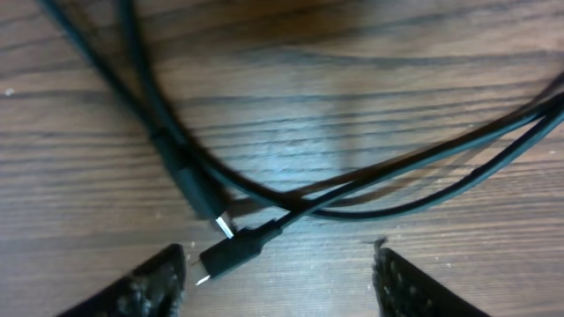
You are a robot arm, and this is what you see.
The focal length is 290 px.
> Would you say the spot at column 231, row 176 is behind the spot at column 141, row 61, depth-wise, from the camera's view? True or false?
True.
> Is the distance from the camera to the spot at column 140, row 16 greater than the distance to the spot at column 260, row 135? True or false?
False.
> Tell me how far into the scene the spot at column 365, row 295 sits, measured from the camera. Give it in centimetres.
16.6
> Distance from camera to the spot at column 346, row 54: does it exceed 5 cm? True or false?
True.
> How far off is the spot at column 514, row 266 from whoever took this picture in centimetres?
15.0
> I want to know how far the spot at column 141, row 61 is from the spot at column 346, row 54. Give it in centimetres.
6.1
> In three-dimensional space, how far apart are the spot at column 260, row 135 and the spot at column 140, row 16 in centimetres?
4.9
